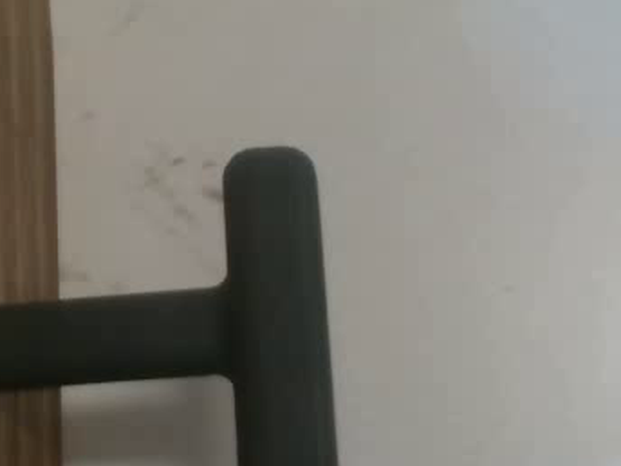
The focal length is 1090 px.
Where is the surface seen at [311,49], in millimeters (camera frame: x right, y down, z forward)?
(0, -40, 245)

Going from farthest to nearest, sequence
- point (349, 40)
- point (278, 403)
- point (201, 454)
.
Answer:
point (349, 40) > point (201, 454) > point (278, 403)

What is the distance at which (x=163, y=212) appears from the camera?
23.6 cm

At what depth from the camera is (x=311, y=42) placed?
0.804 feet

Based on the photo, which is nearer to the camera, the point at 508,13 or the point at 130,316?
the point at 130,316

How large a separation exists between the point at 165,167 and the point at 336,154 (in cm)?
3.7

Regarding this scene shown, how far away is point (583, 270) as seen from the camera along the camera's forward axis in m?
0.23

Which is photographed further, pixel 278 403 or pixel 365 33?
pixel 365 33

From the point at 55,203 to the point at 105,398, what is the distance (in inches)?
1.75

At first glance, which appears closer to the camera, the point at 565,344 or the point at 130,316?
the point at 130,316

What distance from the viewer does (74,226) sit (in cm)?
23.6

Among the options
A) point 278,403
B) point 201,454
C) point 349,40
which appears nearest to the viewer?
point 278,403

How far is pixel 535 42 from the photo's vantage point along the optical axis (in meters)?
0.24

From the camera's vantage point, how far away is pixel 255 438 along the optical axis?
156 millimetres

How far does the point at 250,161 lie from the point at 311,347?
0.101ft

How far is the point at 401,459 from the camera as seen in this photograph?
0.721 feet

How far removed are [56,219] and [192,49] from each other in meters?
0.05

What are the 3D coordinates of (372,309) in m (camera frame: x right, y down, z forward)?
(0.013, 0.016, 0.228)

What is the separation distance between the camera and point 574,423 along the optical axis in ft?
0.72

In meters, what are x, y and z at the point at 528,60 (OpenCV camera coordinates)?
(0.047, -0.037, 0.242)

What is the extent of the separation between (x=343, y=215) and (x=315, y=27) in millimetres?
44

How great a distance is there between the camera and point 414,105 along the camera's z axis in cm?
24.0
